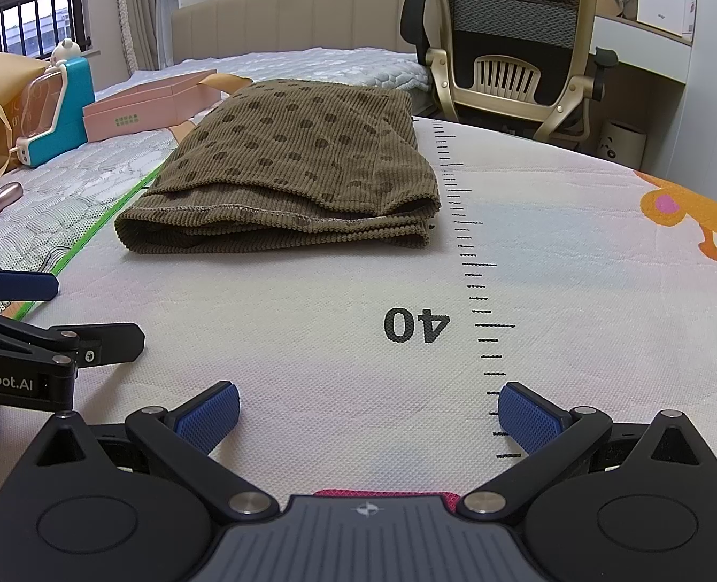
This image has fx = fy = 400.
### Which object has the greater depth, the surface at x=357, y=346 or the surface at x=347, y=284?
The surface at x=347, y=284

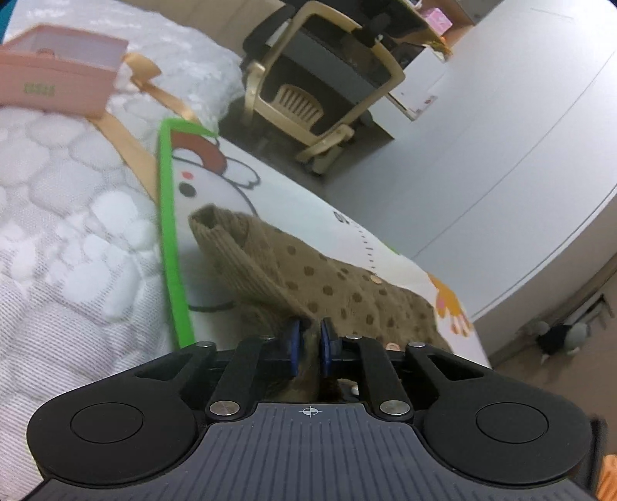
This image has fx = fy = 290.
### Which object has the greater depth, the surface at x=493, y=301 or the surface at x=177, y=397?
The surface at x=493, y=301

